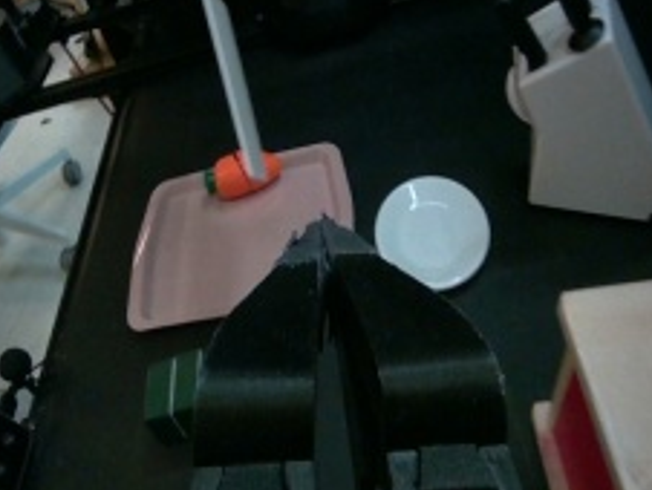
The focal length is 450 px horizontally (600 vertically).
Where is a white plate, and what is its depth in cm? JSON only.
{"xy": [434, 229], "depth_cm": 42.2}
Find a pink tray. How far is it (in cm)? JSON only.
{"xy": [197, 255], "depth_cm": 47.7}
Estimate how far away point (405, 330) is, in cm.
8.5
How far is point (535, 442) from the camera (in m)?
0.307
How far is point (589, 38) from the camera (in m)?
0.325
